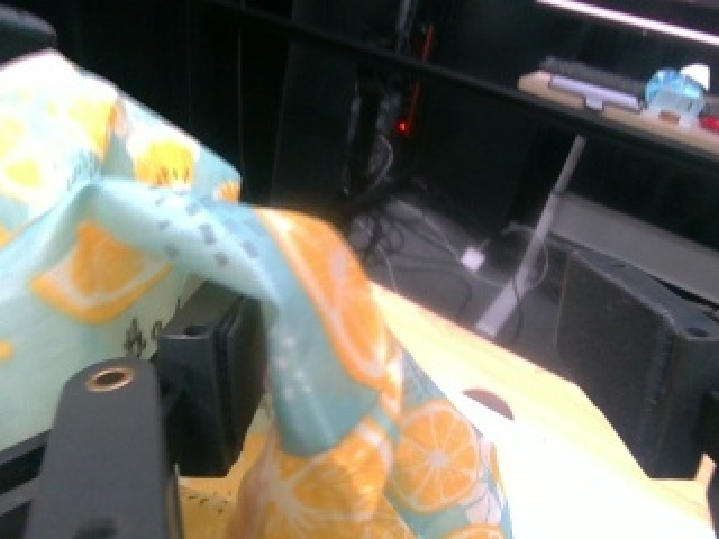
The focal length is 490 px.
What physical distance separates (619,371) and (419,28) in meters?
1.997

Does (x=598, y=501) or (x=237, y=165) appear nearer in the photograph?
(x=598, y=501)

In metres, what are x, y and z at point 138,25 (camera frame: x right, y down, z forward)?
(-0.596, -0.659, 1.338)

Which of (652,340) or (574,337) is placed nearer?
(652,340)

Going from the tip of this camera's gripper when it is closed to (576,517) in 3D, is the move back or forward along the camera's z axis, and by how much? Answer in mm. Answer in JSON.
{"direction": "forward", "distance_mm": 192}

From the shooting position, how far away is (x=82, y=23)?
125.7cm

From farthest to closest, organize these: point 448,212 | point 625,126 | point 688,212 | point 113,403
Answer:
1. point 448,212
2. point 688,212
3. point 625,126
4. point 113,403

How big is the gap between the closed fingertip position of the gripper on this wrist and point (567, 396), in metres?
0.362

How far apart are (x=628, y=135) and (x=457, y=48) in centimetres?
105.3

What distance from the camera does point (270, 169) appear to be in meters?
1.474

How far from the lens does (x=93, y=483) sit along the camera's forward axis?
0.053 meters

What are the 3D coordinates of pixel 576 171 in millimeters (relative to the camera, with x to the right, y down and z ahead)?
(667, -300, 1468)

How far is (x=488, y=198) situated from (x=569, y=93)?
2.383 feet

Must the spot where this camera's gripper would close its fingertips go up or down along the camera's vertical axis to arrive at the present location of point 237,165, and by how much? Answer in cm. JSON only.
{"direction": "up", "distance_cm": 33.3}

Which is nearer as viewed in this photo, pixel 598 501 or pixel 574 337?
pixel 574 337

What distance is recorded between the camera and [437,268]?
1.725m

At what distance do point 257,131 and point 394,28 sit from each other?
798mm

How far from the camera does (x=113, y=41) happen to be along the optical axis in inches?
52.13

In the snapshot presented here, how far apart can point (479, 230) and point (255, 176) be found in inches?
33.19

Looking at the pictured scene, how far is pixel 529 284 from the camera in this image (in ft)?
5.410

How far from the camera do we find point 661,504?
1.054ft

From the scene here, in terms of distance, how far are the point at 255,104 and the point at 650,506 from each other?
136.1 centimetres

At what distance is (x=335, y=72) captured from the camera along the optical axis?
145.7 cm

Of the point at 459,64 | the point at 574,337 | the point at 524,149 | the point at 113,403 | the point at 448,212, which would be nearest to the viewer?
the point at 113,403

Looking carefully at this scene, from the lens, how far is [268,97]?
1.384 m

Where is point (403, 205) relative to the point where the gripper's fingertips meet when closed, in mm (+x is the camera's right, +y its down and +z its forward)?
(174, -276, 1946)

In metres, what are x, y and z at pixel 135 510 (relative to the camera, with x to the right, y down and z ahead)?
(-0.022, 0.024, 0.049)
